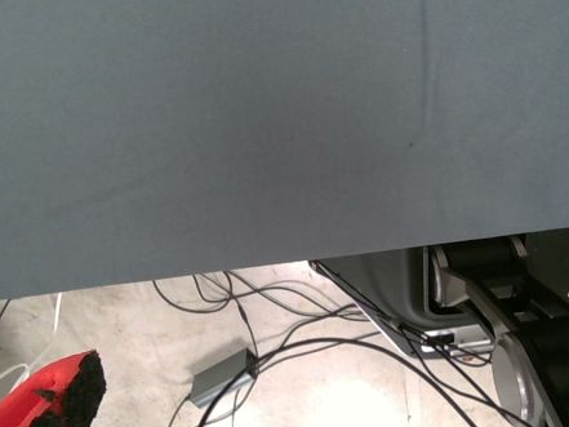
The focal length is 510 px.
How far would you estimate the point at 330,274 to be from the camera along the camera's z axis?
3.151 feet

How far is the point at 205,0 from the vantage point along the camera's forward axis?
0.249 m

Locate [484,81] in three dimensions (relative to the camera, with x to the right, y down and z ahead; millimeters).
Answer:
(105, -69, 265)

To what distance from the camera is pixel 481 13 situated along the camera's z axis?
9.85 inches

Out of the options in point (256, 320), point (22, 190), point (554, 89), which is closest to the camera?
point (554, 89)

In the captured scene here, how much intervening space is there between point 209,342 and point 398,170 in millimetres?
1172

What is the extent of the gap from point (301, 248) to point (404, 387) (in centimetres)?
121.3

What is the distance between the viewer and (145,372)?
55.67 inches

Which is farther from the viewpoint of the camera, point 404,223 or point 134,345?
point 134,345

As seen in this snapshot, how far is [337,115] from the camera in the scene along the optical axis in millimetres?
273

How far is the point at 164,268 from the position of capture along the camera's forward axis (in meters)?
0.317

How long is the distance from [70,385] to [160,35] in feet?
0.687

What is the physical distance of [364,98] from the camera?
0.882 feet

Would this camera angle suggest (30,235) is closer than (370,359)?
Yes

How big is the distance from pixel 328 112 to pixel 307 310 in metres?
1.084

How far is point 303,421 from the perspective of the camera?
1.447 metres

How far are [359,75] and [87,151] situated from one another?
152 millimetres

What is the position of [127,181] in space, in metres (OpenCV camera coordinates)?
(-0.088, -0.018, 0.290)

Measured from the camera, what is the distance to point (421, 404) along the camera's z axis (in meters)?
1.408

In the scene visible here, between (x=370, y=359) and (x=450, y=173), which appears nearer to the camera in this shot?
(x=450, y=173)

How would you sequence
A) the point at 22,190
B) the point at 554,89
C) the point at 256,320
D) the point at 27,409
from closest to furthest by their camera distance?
1. the point at 27,409
2. the point at 554,89
3. the point at 22,190
4. the point at 256,320

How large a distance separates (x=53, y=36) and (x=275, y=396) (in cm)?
130.1

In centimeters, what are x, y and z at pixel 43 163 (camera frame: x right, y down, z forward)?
(-13.2, -2.7, 28.5)
